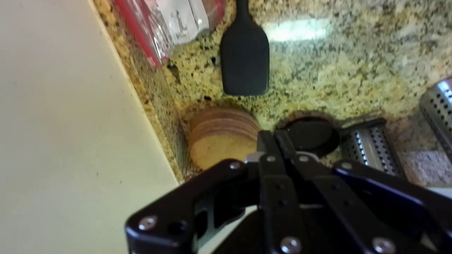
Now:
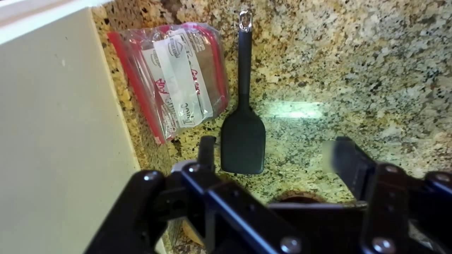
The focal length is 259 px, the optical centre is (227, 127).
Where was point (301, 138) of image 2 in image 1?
[308, 49]
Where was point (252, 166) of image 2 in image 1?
[256, 86]
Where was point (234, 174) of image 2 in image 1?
[238, 98]
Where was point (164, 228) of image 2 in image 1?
on the gripper
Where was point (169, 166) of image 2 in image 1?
[169, 96]
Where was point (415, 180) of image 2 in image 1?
on the gripper
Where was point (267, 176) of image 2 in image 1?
[273, 98]
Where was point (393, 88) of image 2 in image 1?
out of view
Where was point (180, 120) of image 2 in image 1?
[173, 33]
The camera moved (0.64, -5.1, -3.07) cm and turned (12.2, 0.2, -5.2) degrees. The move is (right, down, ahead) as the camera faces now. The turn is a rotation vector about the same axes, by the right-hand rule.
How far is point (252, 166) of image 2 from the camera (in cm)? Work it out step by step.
In image 1: (256, 86)
Lens distortion: small
Without the rotation = (256, 86) rotated by (-12.2, -0.2, 5.2) degrees = (256, 144)
Disparity in y = 144 - 166 = -22 px
Pixels from centre = 144 - 127 = 17 px
Depth = (focal length * move down - pixels from centre * move ahead) / disparity = (259 * (-5.1) - 17 * (-3.07)) / (-22) = (-1320.9 - (-52.19)) / (-22) = -1268.71 / (-22) = 57.7 cm
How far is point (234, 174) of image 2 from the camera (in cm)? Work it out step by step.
In image 1: (238, 98)
Lens distortion: small
Without the rotation = (238, 98) rotated by (-12.2, -0.2, 5.2) degrees = (237, 154)
Disparity in y = 154 - 174 = -20 px
Pixels from centre = 154 - 127 = 27 px
Depth = (focal length * move down - pixels from centre * move ahead) / disparity = (259 * (-5.1) - 27 * (-3.07)) / (-20) = (-1320.9 - (-82.89)) / (-20) = -1238.01 / (-20) = 61.9 cm
